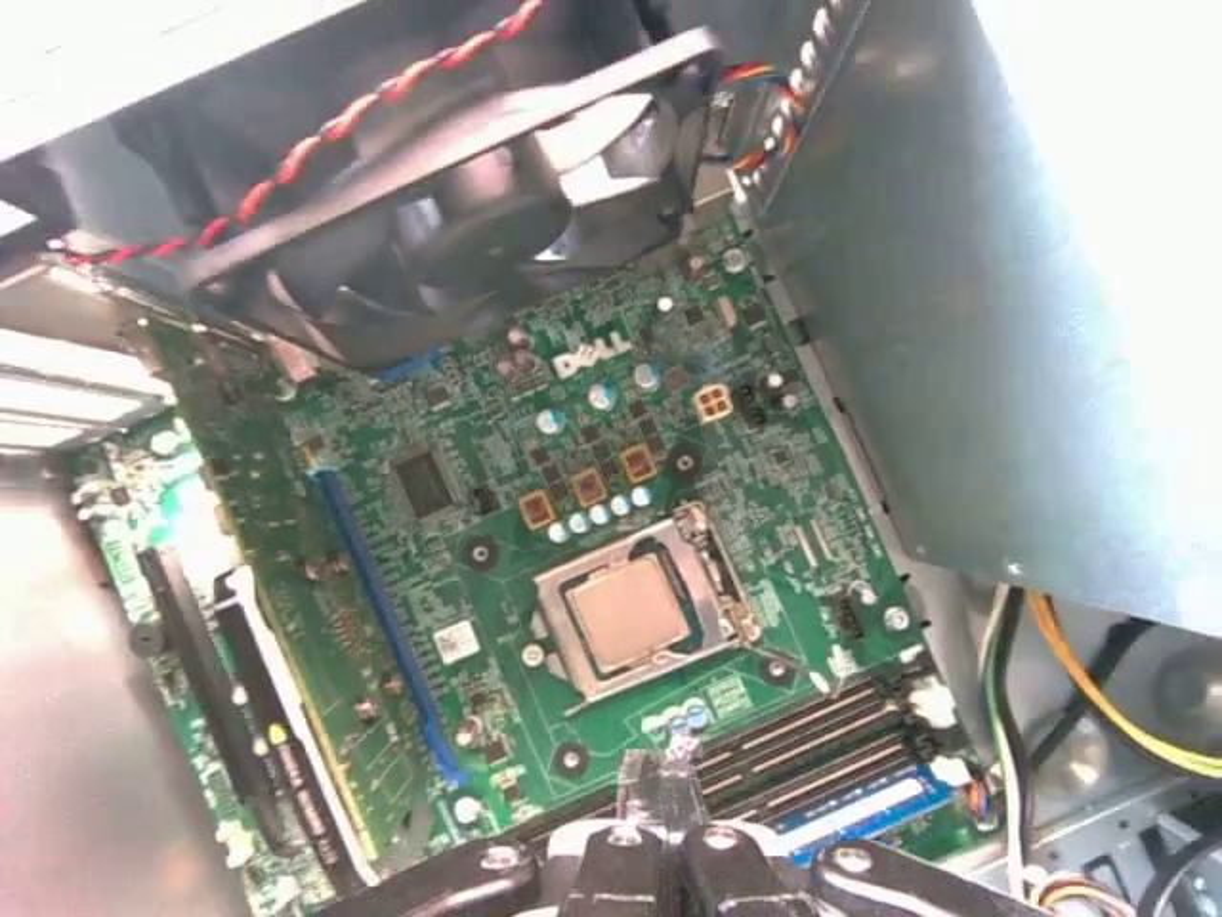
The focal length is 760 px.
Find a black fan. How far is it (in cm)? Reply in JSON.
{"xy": [537, 163], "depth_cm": 14.9}
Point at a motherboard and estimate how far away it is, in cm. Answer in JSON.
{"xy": [548, 549], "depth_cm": 25.6}
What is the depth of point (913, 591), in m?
0.26
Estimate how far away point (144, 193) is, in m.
0.12
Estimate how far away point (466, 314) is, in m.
0.20
